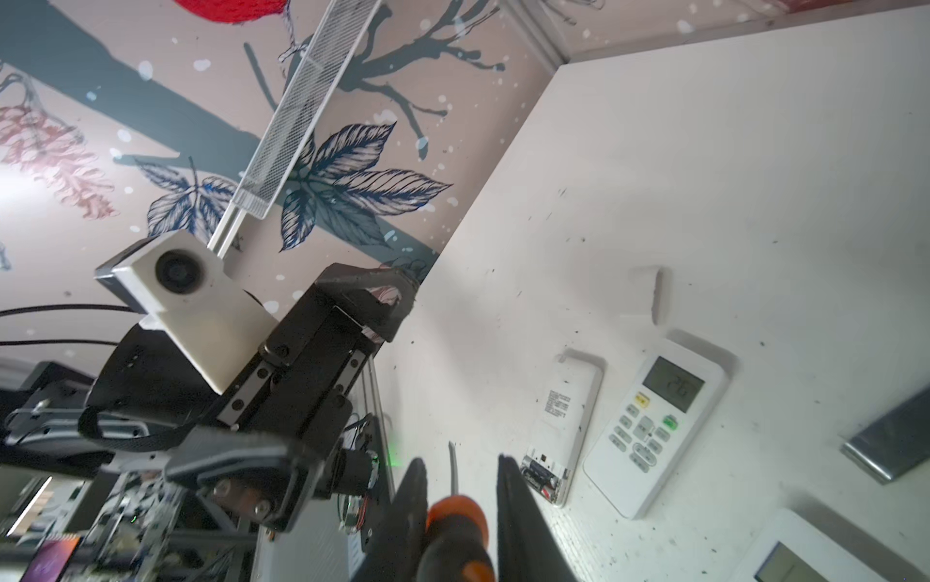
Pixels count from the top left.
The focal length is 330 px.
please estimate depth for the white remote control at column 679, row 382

255 mm

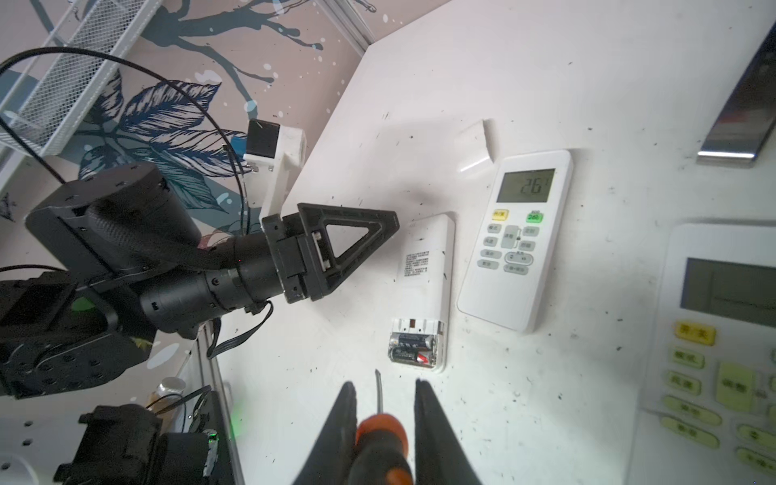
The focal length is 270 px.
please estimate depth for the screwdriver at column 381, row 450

72 mm

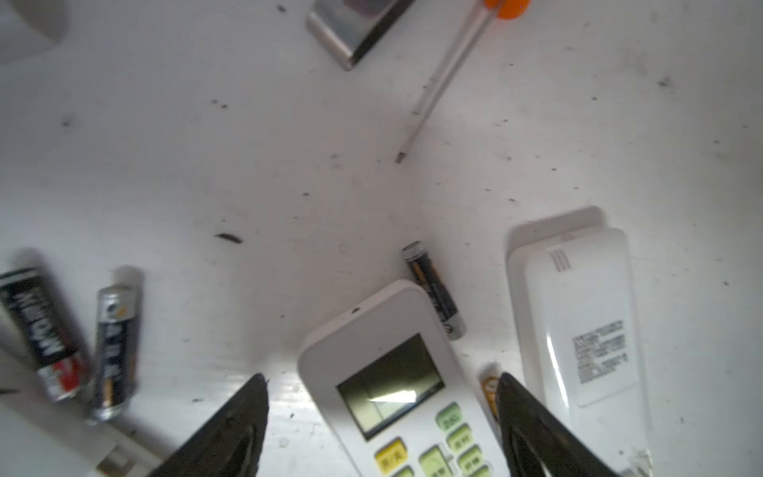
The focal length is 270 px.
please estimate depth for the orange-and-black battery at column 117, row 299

91 mm

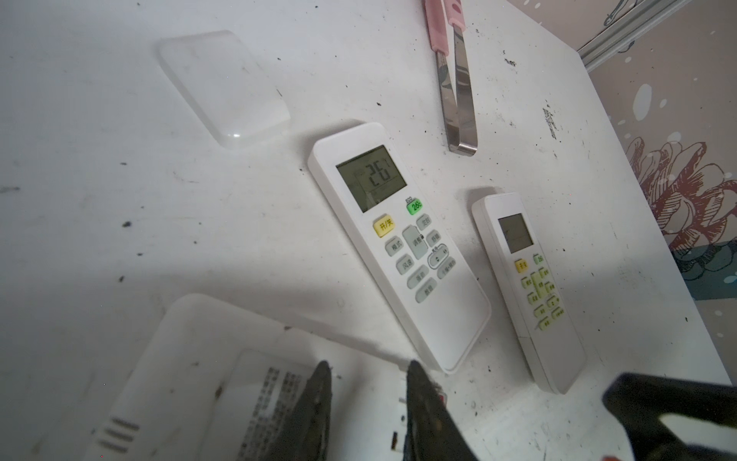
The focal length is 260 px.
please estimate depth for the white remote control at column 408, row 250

140 mm

